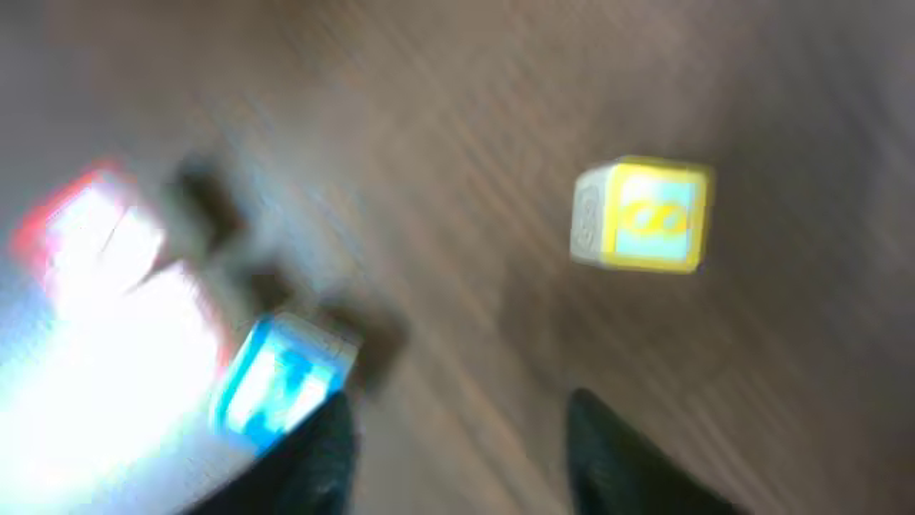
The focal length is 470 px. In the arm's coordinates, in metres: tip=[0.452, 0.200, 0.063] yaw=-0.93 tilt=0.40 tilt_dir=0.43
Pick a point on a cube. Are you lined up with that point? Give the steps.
Cube: pixel (644, 195)
Where the gripper would land: (435, 345)
Error right in the picture ≈ 0.059 m
Error up in the picture ≈ 0.051 m
Picture right, in the arm's axes = (cos(yaw), sin(yaw)) = (cos(-0.93), sin(-0.93)) = (0.598, -0.802)
Picture up, in the arm's axes = (-sin(yaw), cos(yaw)) = (0.802, 0.598)
Move = error right × picture right + error up × picture up = 0.059 × (0.598, -0.802) + 0.051 × (0.802, 0.598) = (0.076, -0.017) m
New position = tip + move = (0.452, 0.200) + (0.076, -0.017) = (0.528, 0.183) m
Length of the move = √(0.076² + (-0.017)²) = 0.078 m
Lined up (within 0.02 m)? 0.078 ≥ 0.02, so no
